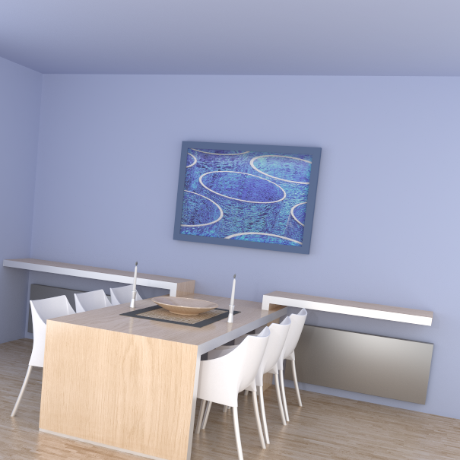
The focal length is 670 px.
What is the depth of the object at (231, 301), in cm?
471.5
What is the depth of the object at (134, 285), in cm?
501.0
